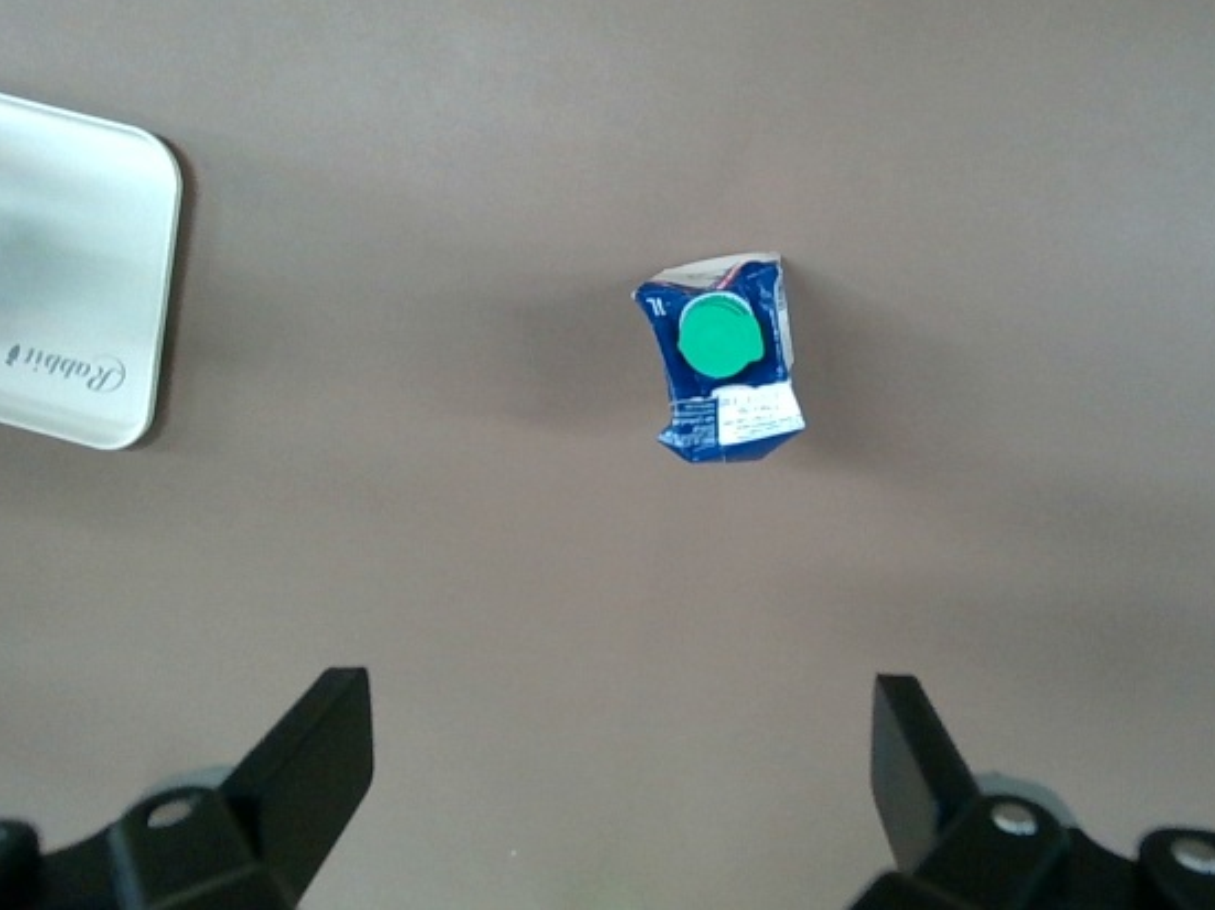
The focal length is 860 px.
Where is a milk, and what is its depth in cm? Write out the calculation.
Position in the image: (719, 360)
Edges: (664, 368), (790, 350)
Apparent size = √((790 − 664)² + (368 − 350)²) = 127 px
Physical size ≈ 5.2 cm
Depth = focal length × physical size / apparent size = 860 × 5.2 / 127 = 35.2 cm
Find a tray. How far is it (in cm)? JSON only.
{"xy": [67, 274], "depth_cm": 56.9}
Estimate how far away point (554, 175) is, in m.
0.534
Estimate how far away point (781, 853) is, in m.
0.599
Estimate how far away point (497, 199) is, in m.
0.541
